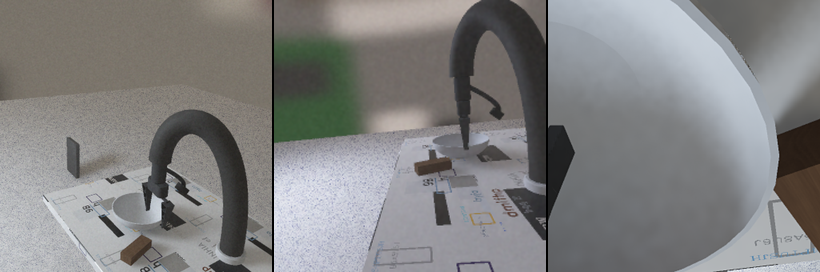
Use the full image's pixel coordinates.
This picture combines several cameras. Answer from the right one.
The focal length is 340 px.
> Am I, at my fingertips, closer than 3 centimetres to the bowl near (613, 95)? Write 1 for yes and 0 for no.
0
